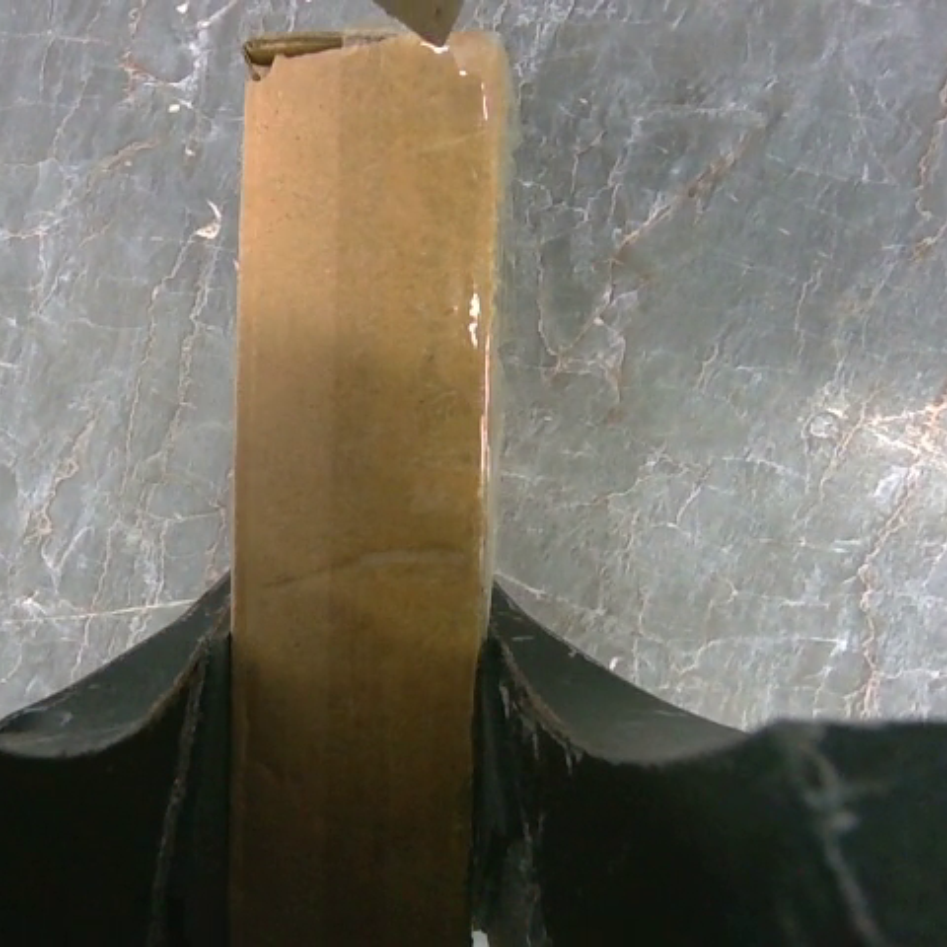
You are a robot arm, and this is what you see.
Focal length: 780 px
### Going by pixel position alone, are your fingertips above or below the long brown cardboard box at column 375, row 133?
below

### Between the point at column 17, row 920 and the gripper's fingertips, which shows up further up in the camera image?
the gripper's fingertips

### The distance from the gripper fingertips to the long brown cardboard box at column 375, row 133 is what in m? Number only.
0.082

